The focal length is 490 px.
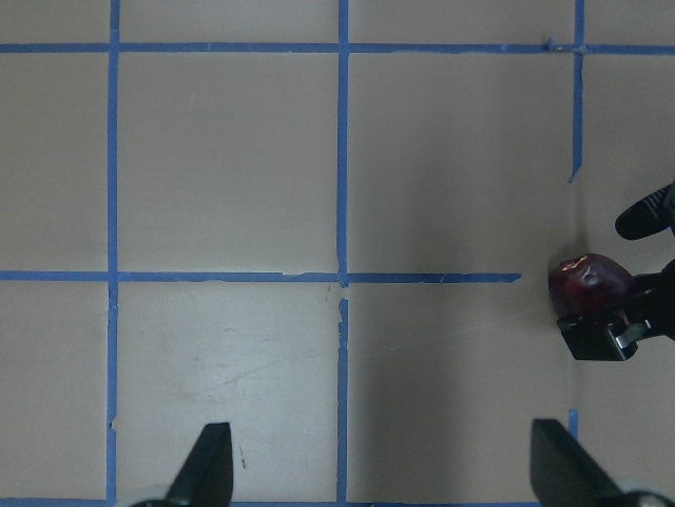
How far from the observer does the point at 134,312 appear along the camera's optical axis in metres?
0.510

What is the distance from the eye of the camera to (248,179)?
1.673 feet

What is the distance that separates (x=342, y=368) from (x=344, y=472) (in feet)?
0.357

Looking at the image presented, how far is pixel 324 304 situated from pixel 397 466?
0.184 metres

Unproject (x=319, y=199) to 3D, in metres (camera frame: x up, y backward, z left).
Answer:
(0.059, -0.510, 0.022)

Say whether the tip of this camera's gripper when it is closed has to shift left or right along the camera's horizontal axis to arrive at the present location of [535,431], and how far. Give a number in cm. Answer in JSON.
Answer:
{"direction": "right", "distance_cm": 4.4}

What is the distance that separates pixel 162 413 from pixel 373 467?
0.745 feet

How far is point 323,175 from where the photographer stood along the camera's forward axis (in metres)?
0.510

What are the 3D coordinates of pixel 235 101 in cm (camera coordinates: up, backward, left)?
(16.0, -51.0, 10.9)

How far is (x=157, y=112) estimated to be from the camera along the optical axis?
510 millimetres

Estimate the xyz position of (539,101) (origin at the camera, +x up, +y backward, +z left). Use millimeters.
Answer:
(159, -508, -207)

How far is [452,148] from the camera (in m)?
0.509

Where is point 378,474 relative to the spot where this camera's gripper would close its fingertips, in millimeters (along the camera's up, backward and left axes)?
(-171, -349, -27)

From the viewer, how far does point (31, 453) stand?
0.511 meters

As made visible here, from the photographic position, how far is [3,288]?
0.511 m

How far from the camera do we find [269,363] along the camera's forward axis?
510mm

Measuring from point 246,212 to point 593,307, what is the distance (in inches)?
13.70

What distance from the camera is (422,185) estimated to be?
50.9 centimetres

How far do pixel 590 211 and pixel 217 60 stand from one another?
16.46 inches

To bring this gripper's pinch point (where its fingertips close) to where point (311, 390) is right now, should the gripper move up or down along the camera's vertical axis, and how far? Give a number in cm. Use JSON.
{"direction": "down", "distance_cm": 8.3}

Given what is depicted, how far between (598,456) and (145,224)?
531mm

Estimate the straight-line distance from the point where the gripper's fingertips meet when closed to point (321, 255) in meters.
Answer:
0.356
